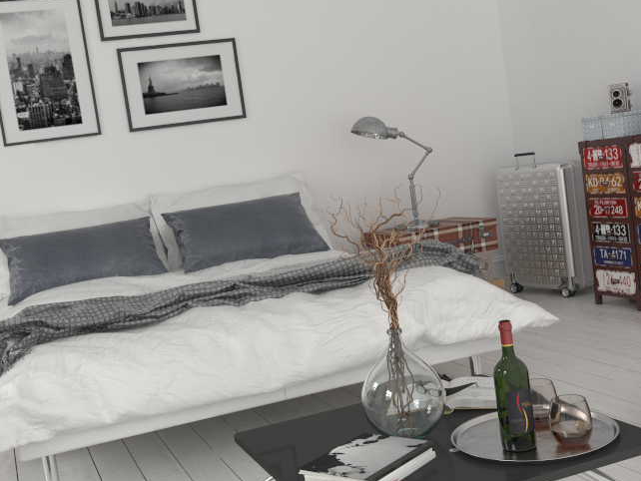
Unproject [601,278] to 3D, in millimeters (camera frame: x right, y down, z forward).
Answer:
(1585, 218, 5041)

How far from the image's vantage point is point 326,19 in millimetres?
5614

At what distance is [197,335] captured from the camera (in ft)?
10.2

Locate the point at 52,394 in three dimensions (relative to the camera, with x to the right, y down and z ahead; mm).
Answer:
(-872, 502, 2849)

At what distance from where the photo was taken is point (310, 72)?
5.58 m

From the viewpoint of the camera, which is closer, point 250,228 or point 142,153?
point 250,228

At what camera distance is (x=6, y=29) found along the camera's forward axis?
4923mm

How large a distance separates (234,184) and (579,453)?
3566 mm

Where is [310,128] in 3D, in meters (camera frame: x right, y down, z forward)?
(-0.07, -0.71, 5.60)

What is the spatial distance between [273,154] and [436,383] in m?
3.49

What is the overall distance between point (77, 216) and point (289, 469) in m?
3.07

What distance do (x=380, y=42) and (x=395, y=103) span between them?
40 cm

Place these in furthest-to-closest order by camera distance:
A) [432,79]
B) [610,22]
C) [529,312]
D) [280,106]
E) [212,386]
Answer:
[432,79] → [280,106] → [610,22] → [529,312] → [212,386]

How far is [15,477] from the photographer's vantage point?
11.1 ft

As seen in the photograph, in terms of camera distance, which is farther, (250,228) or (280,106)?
(280,106)

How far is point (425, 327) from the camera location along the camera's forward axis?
3.26 metres

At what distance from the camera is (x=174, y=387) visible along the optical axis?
9.67ft

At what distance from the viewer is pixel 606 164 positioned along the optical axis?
15.9 feet

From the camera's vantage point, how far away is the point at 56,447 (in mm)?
2901

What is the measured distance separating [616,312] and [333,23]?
246 centimetres

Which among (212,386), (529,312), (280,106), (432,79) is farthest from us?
(432,79)

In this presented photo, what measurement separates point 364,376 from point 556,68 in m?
3.06
